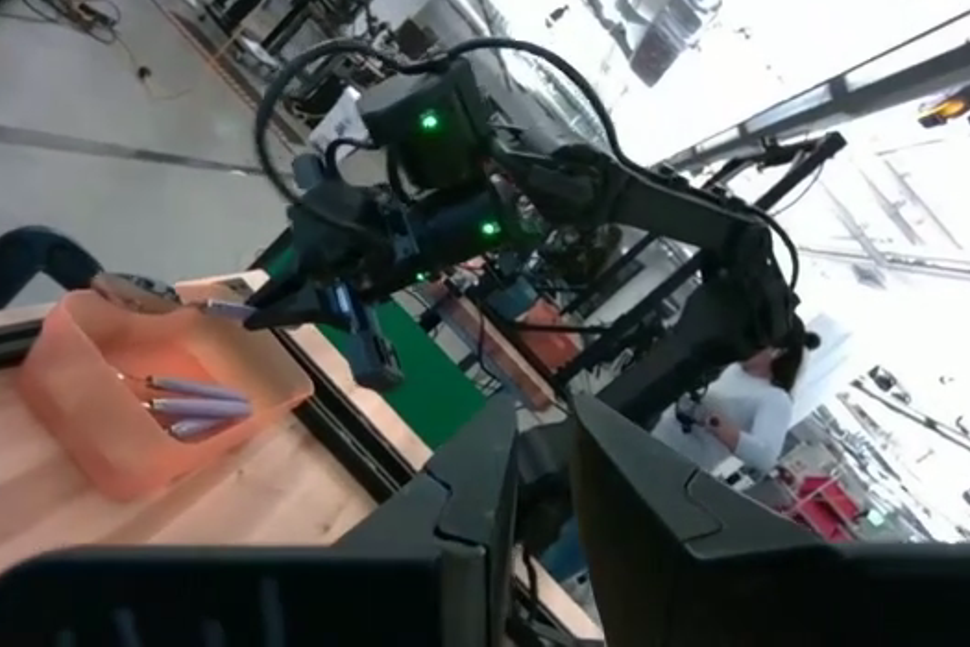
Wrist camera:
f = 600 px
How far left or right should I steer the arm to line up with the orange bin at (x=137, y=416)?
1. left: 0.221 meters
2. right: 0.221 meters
1
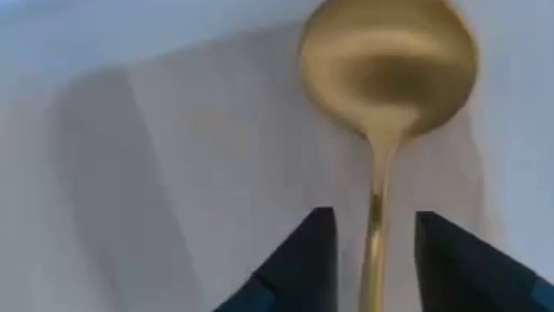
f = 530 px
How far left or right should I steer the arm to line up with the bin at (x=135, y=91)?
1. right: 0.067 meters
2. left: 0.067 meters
2
